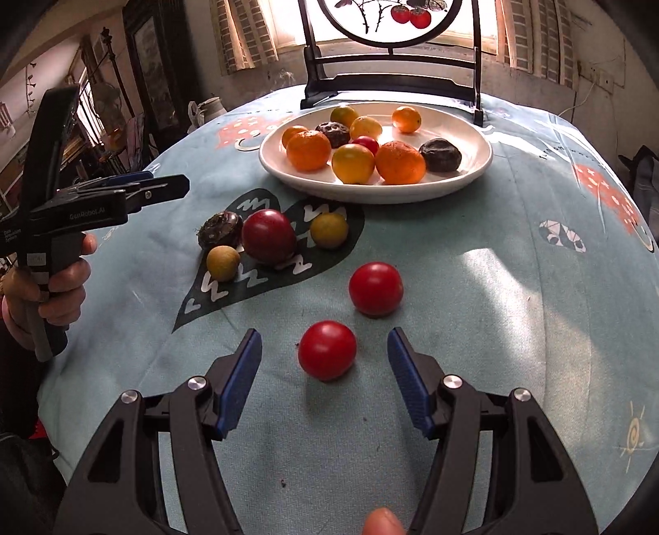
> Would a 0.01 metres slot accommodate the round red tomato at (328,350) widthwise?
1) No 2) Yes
1
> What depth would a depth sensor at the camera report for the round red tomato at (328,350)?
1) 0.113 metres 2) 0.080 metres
1
